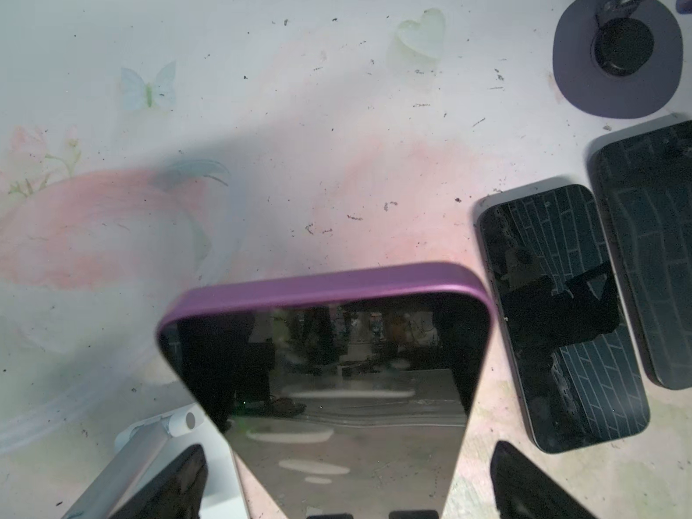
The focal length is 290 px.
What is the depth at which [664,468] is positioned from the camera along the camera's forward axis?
17.1 centimetres

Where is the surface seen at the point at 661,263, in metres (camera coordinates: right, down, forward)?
(0.193, 0.002, 0.179)

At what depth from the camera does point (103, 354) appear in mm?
191

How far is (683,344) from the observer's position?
0.569 feet

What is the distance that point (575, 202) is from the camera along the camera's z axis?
18.4 cm

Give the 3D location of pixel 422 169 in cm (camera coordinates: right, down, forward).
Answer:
(5.0, -5.4, 19.6)

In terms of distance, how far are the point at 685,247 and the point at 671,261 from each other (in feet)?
0.038

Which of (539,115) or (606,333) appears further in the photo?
(539,115)

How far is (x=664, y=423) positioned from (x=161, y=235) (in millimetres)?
338

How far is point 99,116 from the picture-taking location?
21.0cm

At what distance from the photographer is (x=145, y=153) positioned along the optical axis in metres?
0.205

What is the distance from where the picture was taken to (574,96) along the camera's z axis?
0.644ft

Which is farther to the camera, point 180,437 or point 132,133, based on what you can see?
point 132,133

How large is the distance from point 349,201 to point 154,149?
0.448 feet

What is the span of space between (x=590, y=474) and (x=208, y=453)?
0.238 m

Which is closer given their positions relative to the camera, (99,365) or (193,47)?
(99,365)

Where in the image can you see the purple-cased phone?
(324, 362)

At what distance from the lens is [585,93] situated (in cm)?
19.6
